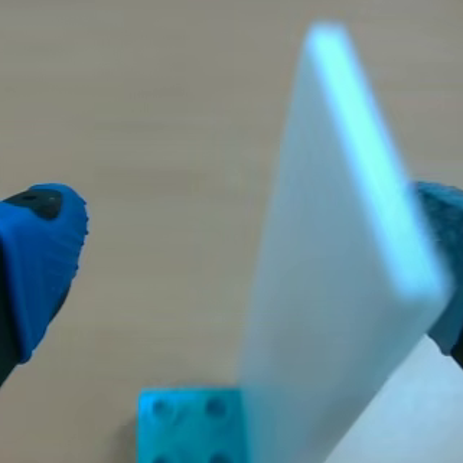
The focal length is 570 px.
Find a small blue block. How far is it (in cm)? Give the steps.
Position in the image: (192, 452)
Edge pixels: (137, 450), (247, 450)
Span in pixels = 247 - 137 = 110 px
Physical span: about 3.2 cm
Depth = focal length * physical span / span in pixels = 570 * 3.2 / 110 = 16.6 cm
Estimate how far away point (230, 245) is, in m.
0.237
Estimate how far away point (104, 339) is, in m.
0.208
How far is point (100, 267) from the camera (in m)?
0.228
